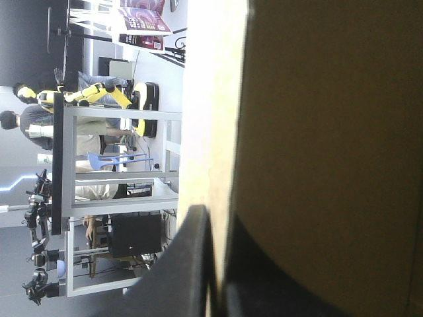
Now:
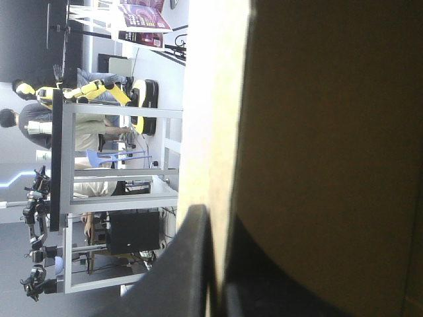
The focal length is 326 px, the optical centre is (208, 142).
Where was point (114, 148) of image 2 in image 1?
[115, 151]
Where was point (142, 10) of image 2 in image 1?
[142, 13]
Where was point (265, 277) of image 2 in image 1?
on the gripper
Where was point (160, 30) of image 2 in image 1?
[161, 32]
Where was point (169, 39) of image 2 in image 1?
[169, 42]
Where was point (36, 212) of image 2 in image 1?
[38, 216]
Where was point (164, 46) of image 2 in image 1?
[165, 49]
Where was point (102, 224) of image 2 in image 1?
[103, 228]
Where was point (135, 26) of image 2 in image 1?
[136, 28]
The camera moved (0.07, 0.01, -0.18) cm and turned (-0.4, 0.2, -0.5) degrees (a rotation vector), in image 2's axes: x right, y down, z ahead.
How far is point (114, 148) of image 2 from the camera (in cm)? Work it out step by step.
Match in image 1: (115, 151)
Lens distortion: small
Without the rotation = (115, 151) rotated by (0.4, -0.2, 0.5) degrees = (114, 148)
Disparity in x = 114 - 114 = 0 px, too small to triangulate
Depth by eye ≈ 517.1 cm
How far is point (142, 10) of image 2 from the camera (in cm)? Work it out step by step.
Match in image 1: (142, 13)
Lens distortion: small
Without the rotation = (142, 13) rotated by (0.4, -0.2, 0.5) degrees = (142, 10)
Disparity in x = 142 - 142 = 0 px, too small to triangulate
Depth by eye ≈ 274.8 cm
